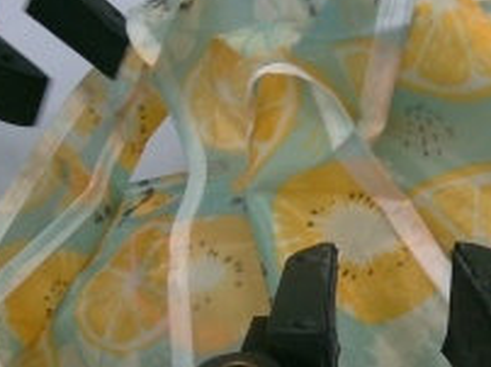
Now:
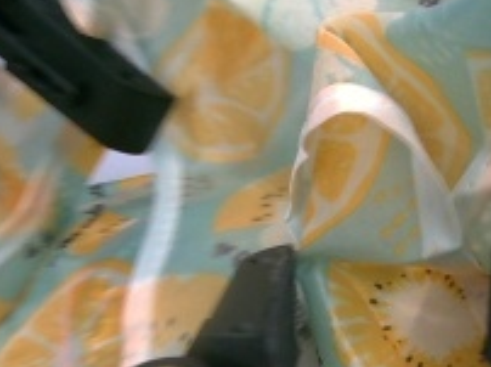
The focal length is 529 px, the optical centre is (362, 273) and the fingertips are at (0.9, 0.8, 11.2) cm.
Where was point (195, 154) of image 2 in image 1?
[215, 148]
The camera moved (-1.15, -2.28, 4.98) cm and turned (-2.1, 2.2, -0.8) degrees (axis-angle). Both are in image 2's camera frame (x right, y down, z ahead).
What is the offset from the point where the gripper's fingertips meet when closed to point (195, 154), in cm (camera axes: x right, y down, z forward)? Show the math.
Same point in image 1: (215, 148)
Lens distortion: small
Corrected for the turn = (215, 148) rotated by (2.1, -2.2, 0.8) degrees = (193, 124)
Shift in y = 124 − 154 = -30 px
Pixels from centre = 124 − 273 = -149 px
Depth = (focal length × move down − pixels from centre × move ahead) / shift = (529 × (-2.28) − (-149) × 4.98) / (-30) = (-1206.12 − (-742.02)) / (-30) = -464.1 / (-30) = 15.5 cm
Right of the camera = (x − centre x) × depth / focal length = (195 − 362) × 15.5 / 529 = -4.9 cm
Down from the camera = (y − centre y) × depth / focal length = (154 − 273) × 15.5 / 529 = -3.5 cm
From the fingertips = (right, down, depth) − fingertips = (-4.9, -3.5, 15.5) − (0.9, 0.8, 11.2) = (-5.8, -4.3, 4.3) cm
Would closing now pinch that exact spot? no
